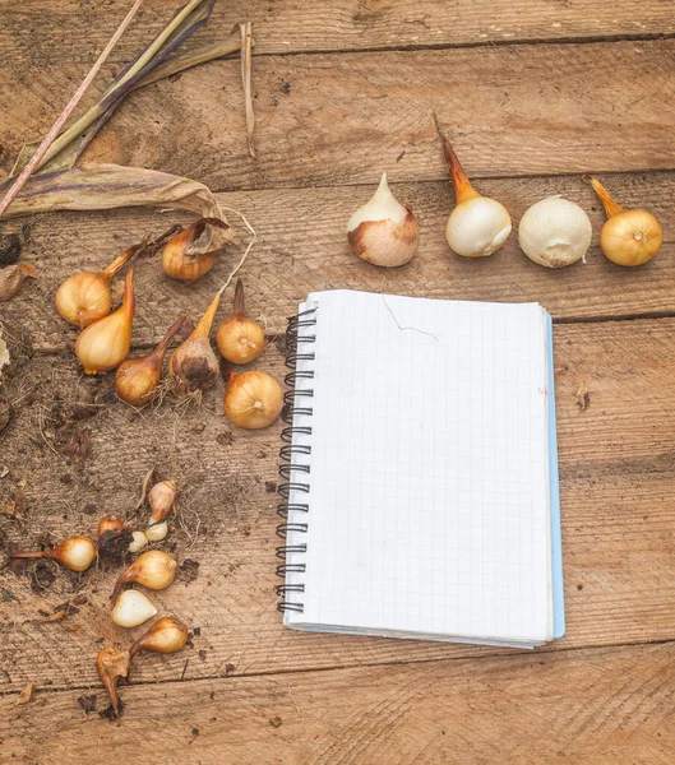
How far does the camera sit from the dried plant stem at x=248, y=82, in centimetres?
78.9
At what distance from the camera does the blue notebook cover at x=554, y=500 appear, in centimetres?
74.4
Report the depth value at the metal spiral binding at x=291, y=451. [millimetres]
744
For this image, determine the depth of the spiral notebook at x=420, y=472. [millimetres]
740
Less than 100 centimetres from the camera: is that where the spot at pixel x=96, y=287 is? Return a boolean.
true
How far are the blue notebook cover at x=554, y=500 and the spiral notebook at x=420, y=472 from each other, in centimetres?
8.3
